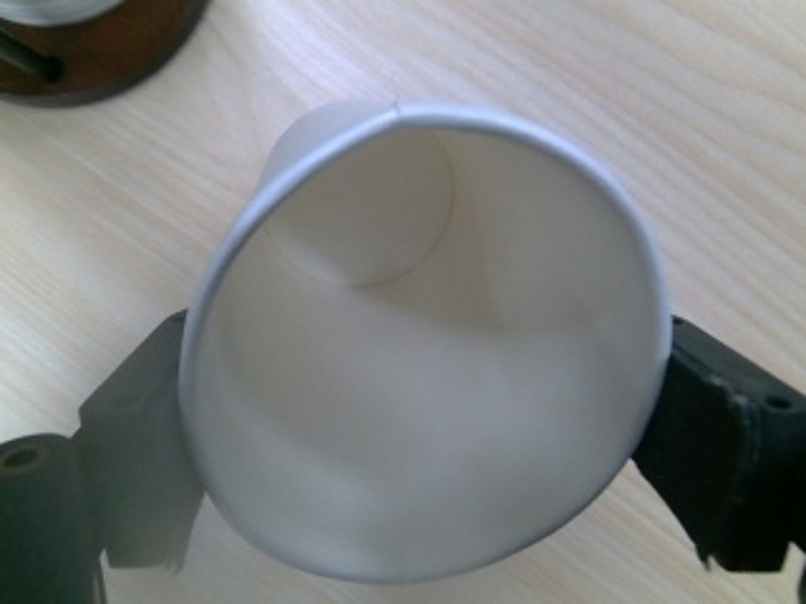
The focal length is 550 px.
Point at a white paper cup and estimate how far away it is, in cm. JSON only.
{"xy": [424, 481], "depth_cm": 9.4}
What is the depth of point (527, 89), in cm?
17.8
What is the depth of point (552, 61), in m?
0.177
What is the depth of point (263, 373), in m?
0.097
